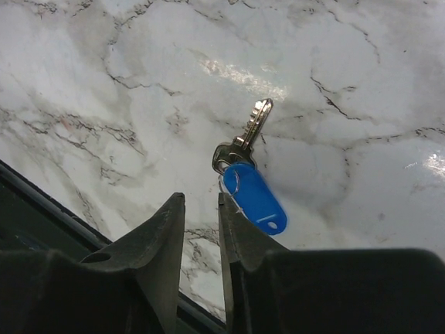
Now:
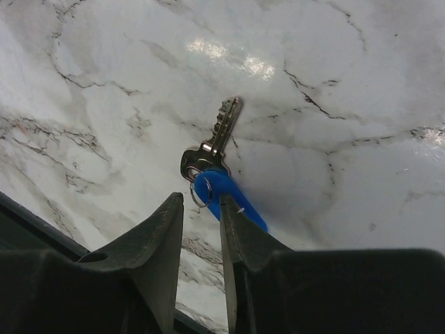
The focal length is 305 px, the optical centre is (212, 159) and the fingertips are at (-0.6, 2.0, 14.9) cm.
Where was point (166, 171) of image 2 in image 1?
[198, 164]
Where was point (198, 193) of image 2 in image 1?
[227, 185]
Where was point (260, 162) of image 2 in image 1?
[285, 157]
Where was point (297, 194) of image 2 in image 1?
[316, 186]
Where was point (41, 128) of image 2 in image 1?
[84, 124]
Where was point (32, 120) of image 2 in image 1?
[76, 117]
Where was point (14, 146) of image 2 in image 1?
[55, 140]
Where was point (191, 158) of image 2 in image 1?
[223, 152]
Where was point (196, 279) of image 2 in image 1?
[215, 269]
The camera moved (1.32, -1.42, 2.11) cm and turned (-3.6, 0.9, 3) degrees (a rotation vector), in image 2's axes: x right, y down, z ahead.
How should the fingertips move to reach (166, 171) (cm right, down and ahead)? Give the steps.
Same point in image 1: (198, 164)
Lens distortion: small
With the camera's turn undone = (198, 164) rotated by (3.6, -0.9, -3) degrees = (193, 146)
Shift in x = 193 - 166 = 27 px
Pixels from centre = 193 - 212 = -19 px
Depth = (focal length * move right - pixels from centre * move ahead) / shift = (305 * 1.32 - (-19) * 2.11) / 27 = (402.6 - (-40.09)) / 27 = 442.69 / 27 = 16.4 cm
Right of the camera = (x - centre x) * depth / focal length = (166 - 212) * 16.4 / 305 = -2.5 cm
Down from the camera = (y - centre y) * depth / focal length = (171 - 159) * 16.4 / 305 = 0.6 cm
From the fingertips = (right, down, depth) - fingertips = (-2.5, 0.6, 16.4) - (-0.6, 2.0, 14.9) = (-1.9, -1.4, 1.5) cm
Would the fingertips close on that exact spot? no
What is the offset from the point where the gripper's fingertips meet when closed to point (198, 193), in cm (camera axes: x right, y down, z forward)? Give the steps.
Same point in image 1: (227, 185)
Lens distortion: small
With the camera's turn undone = (227, 185) rotated by (3.6, -0.9, -3) degrees = (223, 165)
Shift in y = 165 - 193 = -28 px
Pixels from centre = 165 - 159 = 6 px
Depth = (focal length * move down - pixels from centre * move ahead) / shift = (305 * (-1.42) - 6 * 2.11) / (-28) = (-433.1 - 12.66) / (-28) = -445.76 / (-28) = 15.9 cm
Right of the camera = (x - centre x) * depth / focal length = (198 - 212) * 15.9 / 305 = -0.7 cm
Down from the camera = (y - centre y) * depth / focal length = (193 - 159) * 15.9 / 305 = 1.8 cm
From the fingertips = (right, down, depth) - fingertips = (-0.7, 1.8, 15.9) - (-0.6, 2.0, 14.9) = (-0.1, -0.2, 1.0) cm
Would the fingertips close on that exact spot? maybe
